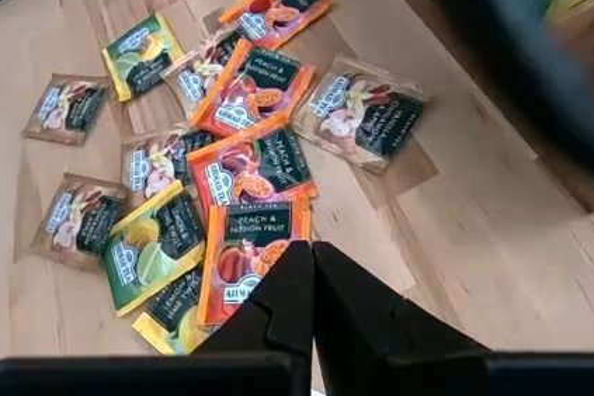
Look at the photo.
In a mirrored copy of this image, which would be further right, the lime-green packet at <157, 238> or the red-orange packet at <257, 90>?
The lime-green packet.

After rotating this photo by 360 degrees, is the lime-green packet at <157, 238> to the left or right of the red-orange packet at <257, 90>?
Left.

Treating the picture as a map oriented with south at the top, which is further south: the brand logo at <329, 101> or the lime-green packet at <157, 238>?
The brand logo.

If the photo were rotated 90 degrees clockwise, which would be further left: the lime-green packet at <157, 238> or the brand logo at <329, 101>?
The lime-green packet.

